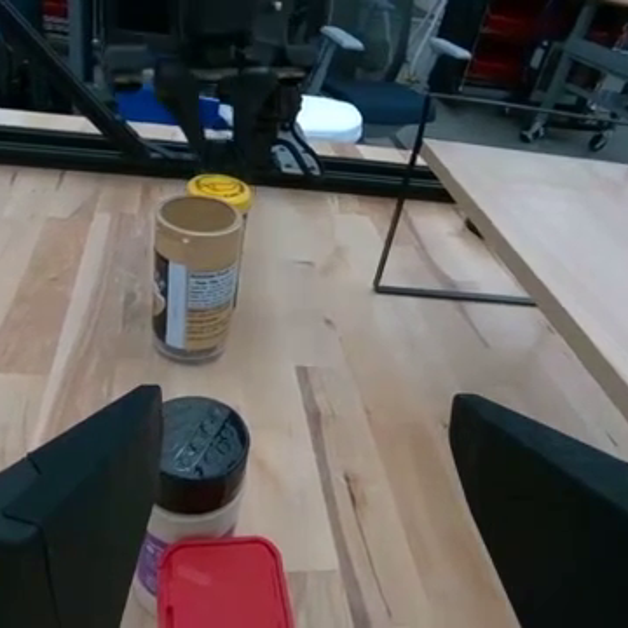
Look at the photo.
to line up with the gripper, the blue-lidded jar at pixel (197, 461) should go in the frame to the right.
to line up with the gripper, the red square tin at pixel (215, 585) should go in the frame to the right.
For the blue-lidded jar at pixel (197, 461) versus the red square tin at pixel (215, 585) in the camera frame, the vertical direction is up.
